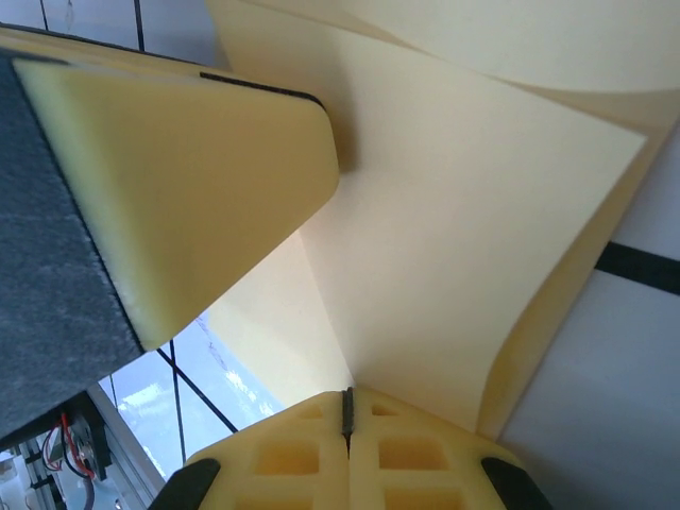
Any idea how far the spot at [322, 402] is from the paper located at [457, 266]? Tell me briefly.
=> Estimated: 3.8 cm.
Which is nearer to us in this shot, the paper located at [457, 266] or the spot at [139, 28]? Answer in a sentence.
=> Pretty sure it's the paper located at [457, 266].
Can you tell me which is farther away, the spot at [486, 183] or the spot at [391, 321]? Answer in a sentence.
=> The spot at [391, 321], it's more distant.
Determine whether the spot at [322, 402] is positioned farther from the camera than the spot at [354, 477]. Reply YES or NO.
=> YES
